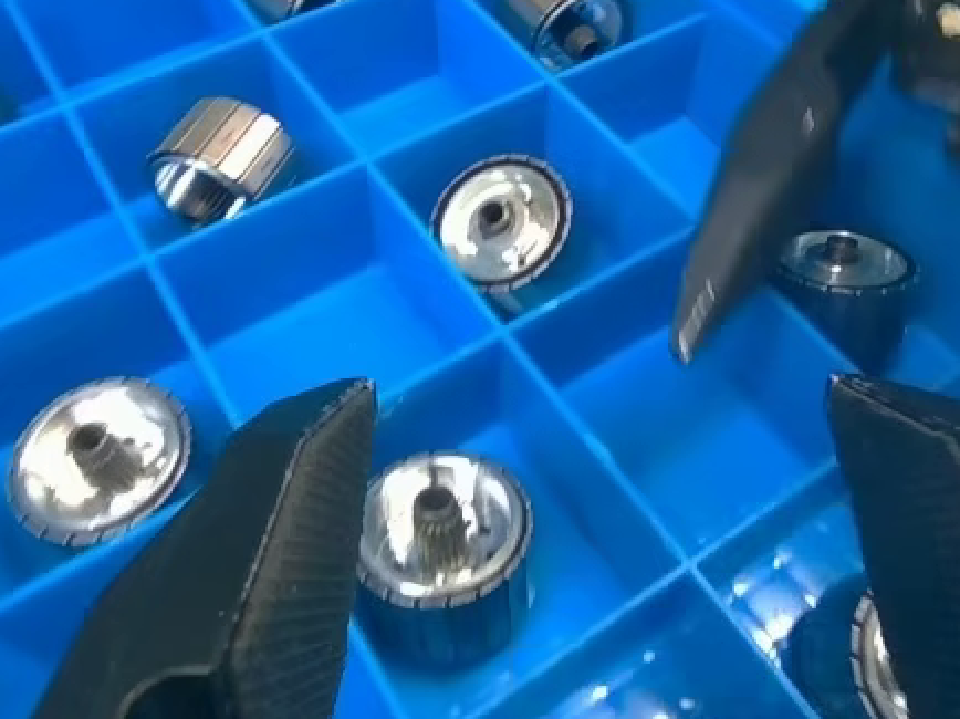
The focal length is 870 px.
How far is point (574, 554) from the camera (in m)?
0.18
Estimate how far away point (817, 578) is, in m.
0.17
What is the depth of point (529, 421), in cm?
17.8
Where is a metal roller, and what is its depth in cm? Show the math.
Location: (226, 153)
Endpoints: (163, 203), (270, 116)
Apparent size = √((270 - 163)² + (203 - 116)²) = 138 px
Real size ≈ 3.5 cm
Distance from the camera = focal length · real size / apparent size = 870 · 3.5 / 138 = 22.1 cm
